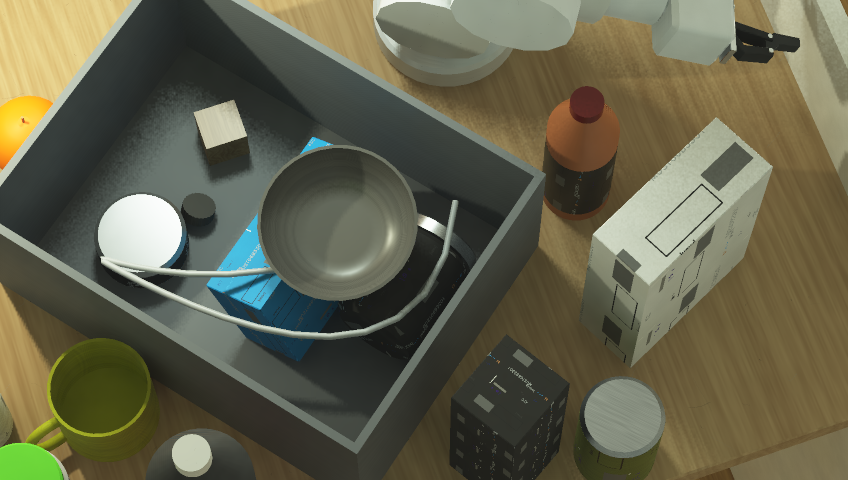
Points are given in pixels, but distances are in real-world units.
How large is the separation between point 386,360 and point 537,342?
0.140 meters

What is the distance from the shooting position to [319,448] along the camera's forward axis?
2.123 metres

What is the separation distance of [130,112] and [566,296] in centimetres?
44.7

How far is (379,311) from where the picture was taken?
2.196 metres

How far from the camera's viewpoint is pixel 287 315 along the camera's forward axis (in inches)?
86.84

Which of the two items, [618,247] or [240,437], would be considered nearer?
[618,247]

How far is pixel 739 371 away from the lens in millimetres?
2268

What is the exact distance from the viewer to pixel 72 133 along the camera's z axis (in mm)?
2241

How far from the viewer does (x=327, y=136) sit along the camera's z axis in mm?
2352

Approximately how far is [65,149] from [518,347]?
0.472 metres

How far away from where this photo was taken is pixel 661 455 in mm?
2239

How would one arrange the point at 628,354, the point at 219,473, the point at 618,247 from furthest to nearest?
the point at 628,354 → the point at 618,247 → the point at 219,473

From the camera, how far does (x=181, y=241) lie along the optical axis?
7.470 ft

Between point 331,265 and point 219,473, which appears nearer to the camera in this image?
point 219,473

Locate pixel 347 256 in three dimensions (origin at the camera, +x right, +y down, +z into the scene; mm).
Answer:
(-67, 15, 2186)

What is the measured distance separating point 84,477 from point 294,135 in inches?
15.00

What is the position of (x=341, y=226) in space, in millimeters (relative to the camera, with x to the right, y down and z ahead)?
(-73, -12, 2193)
